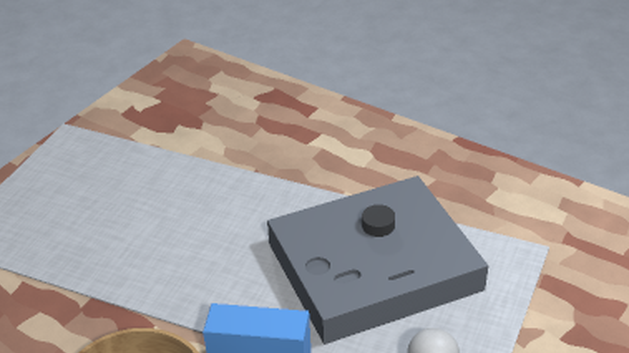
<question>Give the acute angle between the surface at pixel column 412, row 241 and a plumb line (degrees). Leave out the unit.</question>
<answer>90</answer>
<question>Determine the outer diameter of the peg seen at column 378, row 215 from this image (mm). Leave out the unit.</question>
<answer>30</answer>
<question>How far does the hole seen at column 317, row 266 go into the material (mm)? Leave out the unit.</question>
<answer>4</answer>
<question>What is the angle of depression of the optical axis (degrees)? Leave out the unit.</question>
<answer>40</answer>
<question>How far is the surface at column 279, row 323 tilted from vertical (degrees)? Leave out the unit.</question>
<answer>90</answer>
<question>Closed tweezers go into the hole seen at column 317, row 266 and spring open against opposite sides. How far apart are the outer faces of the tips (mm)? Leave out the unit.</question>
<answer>22</answer>
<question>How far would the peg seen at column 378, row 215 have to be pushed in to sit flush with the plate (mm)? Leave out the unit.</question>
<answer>12</answer>
